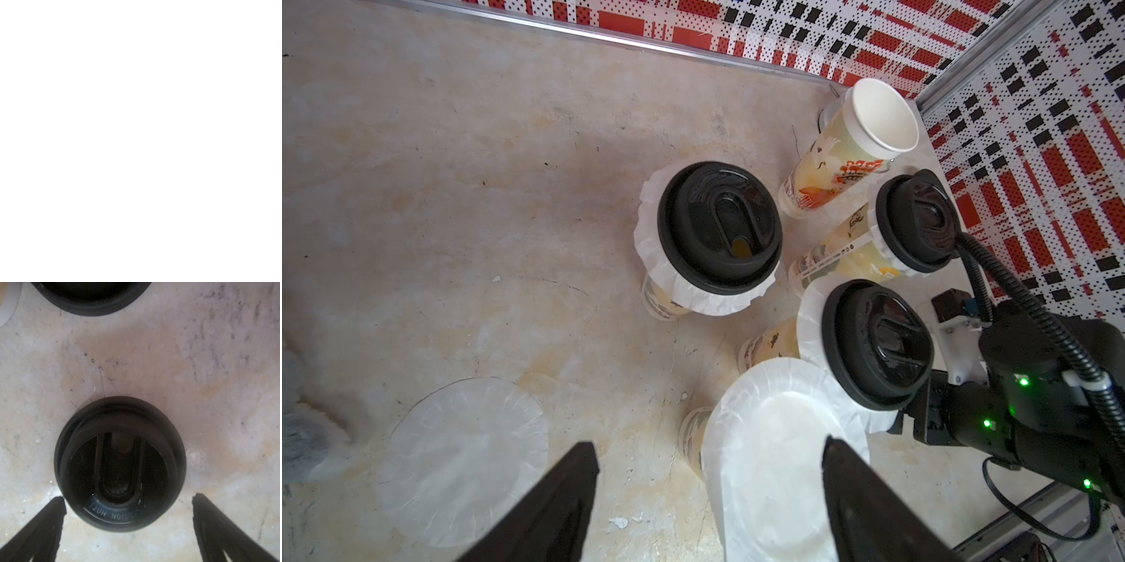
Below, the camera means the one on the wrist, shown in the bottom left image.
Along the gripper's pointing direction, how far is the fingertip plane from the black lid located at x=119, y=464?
Approximately 0.02 m.

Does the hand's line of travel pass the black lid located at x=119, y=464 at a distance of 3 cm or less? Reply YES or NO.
YES.

